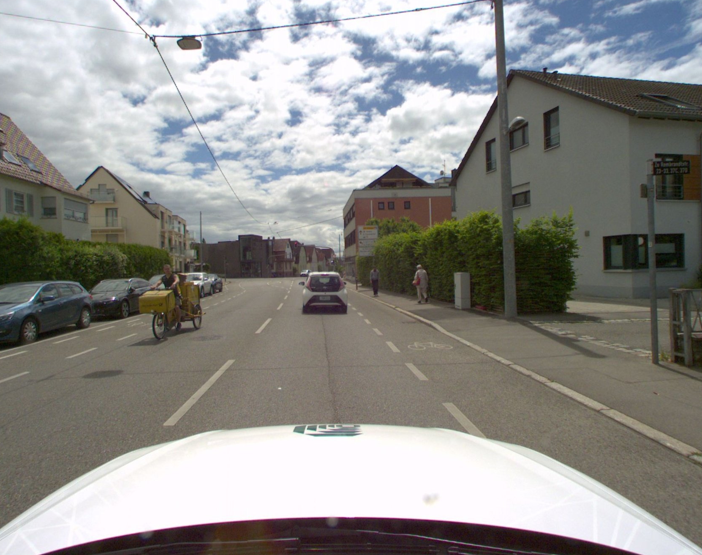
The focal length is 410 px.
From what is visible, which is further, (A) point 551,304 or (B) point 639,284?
(B) point 639,284

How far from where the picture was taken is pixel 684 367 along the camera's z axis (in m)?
6.05

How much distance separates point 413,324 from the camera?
11538 millimetres

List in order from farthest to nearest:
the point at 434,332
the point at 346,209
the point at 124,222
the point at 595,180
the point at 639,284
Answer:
the point at 346,209 > the point at 124,222 > the point at 595,180 > the point at 639,284 > the point at 434,332

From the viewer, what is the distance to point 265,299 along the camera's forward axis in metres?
22.2

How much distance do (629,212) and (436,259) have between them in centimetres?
685

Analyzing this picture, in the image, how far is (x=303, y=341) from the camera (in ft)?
28.6

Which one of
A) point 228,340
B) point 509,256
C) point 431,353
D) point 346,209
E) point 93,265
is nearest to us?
point 431,353

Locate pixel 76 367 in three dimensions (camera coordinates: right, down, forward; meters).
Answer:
(-4.70, 1.53, 6.70)

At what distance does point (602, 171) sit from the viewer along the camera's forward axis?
16320 millimetres

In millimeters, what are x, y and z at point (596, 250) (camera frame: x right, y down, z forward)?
(9526, -1037, 16782)

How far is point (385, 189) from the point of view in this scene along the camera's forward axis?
155 feet

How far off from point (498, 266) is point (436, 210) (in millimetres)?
37021

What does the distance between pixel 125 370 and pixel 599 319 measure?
425 inches

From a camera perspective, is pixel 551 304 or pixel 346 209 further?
pixel 346 209

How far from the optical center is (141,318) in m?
14.5

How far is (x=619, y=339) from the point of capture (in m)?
8.15

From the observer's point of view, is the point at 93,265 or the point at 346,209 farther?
the point at 346,209

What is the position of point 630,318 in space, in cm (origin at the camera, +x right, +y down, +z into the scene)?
(694, 102, 1083)

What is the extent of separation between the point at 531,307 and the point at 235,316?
9.31 metres

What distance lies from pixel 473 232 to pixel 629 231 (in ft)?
21.0

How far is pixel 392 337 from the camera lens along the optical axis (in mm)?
9293

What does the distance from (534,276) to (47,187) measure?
3074 centimetres
